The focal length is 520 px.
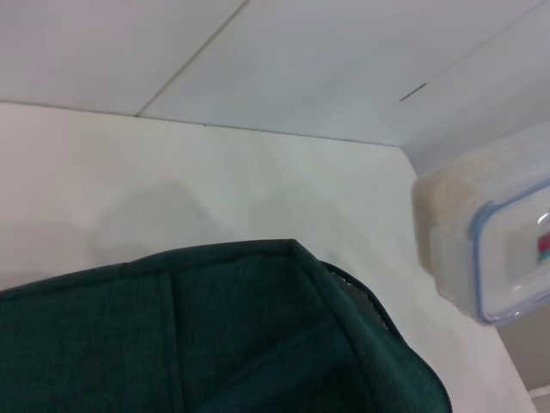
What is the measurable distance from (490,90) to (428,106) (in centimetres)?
11.9

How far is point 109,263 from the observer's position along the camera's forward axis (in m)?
0.416

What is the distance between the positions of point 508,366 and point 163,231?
664 mm

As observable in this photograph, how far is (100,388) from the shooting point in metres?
0.335

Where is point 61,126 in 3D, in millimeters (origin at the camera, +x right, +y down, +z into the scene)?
(-175, -69, 444)

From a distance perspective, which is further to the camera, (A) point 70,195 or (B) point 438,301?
(B) point 438,301

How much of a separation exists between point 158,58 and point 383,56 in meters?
0.267

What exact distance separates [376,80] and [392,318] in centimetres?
30.3

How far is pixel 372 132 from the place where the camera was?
2.681 ft

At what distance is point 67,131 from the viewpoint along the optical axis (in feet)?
1.462

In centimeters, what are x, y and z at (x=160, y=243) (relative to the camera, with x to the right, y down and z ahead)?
(-9.6, 3.1, 46.1)

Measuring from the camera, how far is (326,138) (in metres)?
0.765

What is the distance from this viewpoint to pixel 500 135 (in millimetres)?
1149

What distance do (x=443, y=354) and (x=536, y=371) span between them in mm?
944

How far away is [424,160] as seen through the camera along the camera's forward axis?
111.3cm

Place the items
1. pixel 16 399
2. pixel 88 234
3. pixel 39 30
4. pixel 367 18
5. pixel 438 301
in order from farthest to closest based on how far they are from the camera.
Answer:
pixel 438 301, pixel 367 18, pixel 88 234, pixel 39 30, pixel 16 399

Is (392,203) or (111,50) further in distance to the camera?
(392,203)

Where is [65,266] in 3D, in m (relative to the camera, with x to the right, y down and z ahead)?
(-0.150, 0.042, 0.389)

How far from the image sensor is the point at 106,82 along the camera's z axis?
0.440 meters

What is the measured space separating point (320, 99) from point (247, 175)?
131 millimetres

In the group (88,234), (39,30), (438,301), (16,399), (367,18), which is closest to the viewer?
(16,399)

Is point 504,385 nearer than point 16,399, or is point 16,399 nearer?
point 16,399

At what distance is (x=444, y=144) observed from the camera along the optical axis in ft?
3.421
